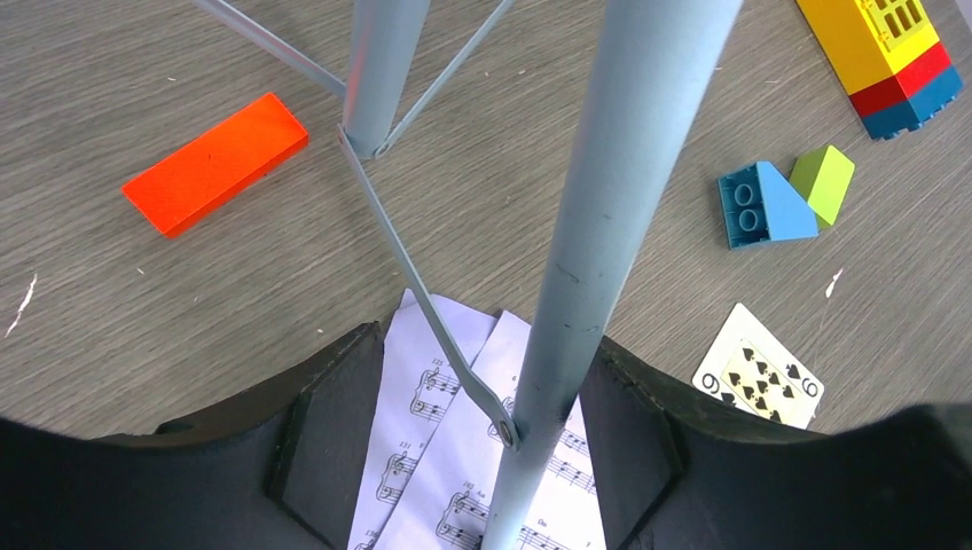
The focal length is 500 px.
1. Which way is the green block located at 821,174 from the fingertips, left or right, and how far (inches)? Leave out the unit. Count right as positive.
8.6
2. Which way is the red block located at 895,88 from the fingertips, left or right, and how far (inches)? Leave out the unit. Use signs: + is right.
11.4
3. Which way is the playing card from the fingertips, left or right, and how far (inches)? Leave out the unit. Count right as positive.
6.6
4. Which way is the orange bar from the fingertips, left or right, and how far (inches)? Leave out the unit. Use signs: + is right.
-4.9
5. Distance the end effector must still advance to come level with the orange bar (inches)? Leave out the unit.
3.2
